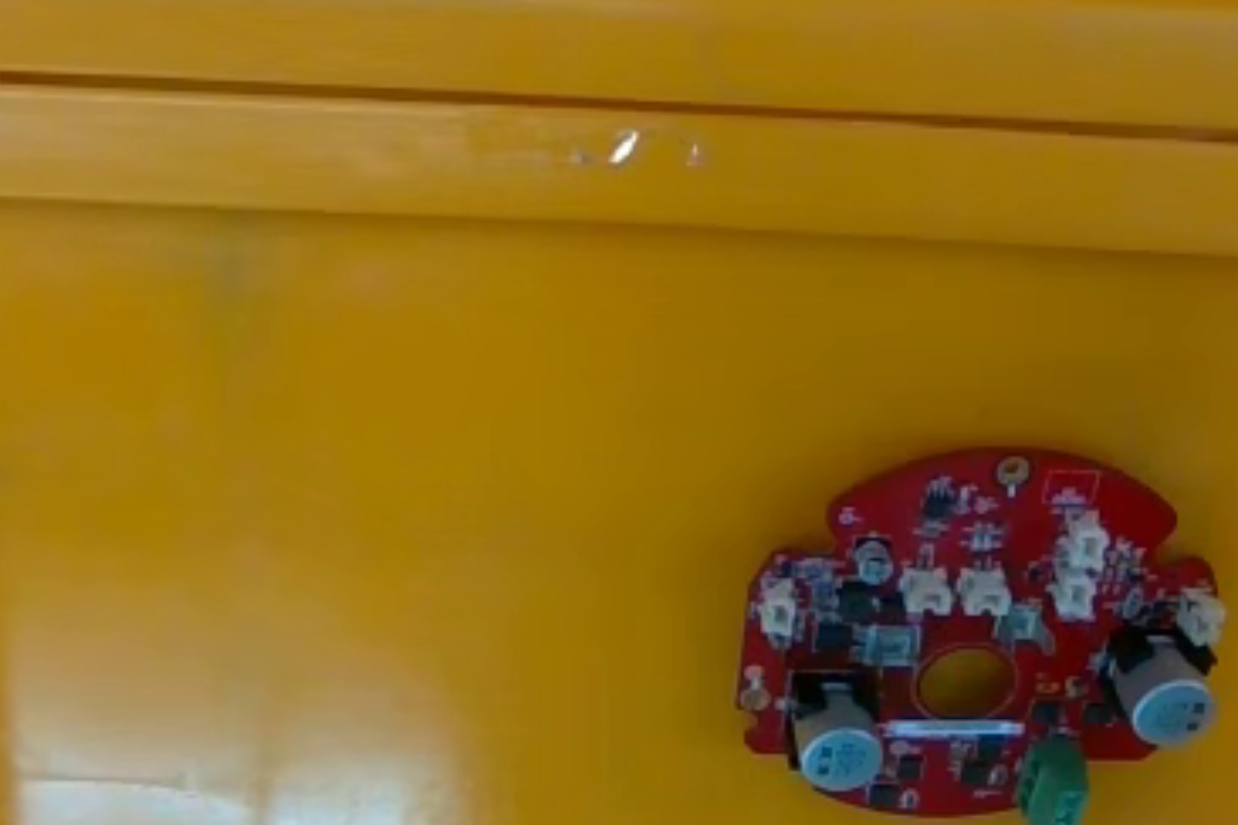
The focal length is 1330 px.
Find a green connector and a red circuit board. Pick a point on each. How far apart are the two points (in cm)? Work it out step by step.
Green connector: at (1053, 786), depth ≈ 26.8 cm
Red circuit board: at (860, 613), depth ≈ 25.8 cm
Offset across the image ≈ 5.6 cm
Depth offset = 26.8 − 25.8 = 1.0 cm
Total distance = √(offset across the image² + depth offset²) = √(5.6² + 1.0²) = 5.7 cm
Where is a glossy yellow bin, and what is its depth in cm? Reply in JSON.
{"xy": [329, 120], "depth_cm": 17.4}
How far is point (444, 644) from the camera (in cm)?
27.2
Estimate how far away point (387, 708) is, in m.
0.278
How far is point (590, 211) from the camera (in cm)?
17.9
